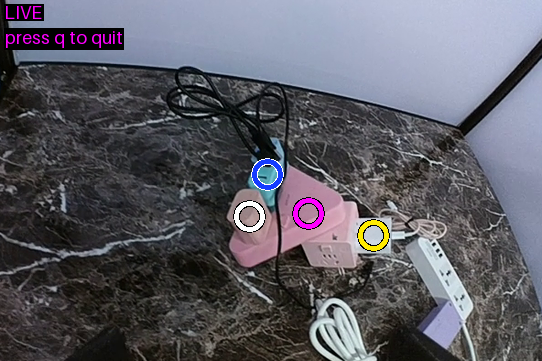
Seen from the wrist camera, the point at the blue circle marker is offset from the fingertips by 1.0 centimetres to the right.
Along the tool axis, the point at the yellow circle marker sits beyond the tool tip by 22.8 centimetres.
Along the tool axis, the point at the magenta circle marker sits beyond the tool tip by 22.7 centimetres.
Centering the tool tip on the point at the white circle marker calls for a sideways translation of 0.9 centimetres to the left.
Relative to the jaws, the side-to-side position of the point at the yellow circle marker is 13.3 centimetres to the right.
